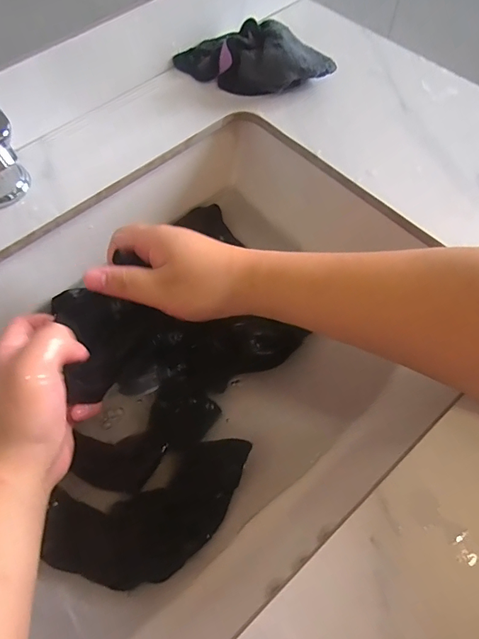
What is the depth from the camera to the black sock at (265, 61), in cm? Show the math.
Opposite edges: (173, 58), (336, 68)
True span across the line of sight ≈ 15.3 cm
Span in pixels = √((336 - 173)² + (68 - 58)²) = 163 px
Focal length ≈ 420 px
Distance = focal length × true span / span in pixels = 420 × 15.3 / 163 = 39.4 cm
